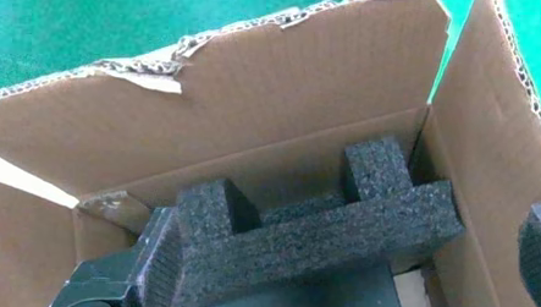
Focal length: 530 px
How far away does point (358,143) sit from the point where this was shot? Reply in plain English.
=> I'd say 398 mm.
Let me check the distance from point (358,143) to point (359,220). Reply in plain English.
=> It comes to 59 mm.
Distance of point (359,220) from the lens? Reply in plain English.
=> Around 379 mm.
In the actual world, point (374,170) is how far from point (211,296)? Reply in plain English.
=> Best guess: 151 mm.
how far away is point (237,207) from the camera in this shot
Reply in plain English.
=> The depth is 414 mm.
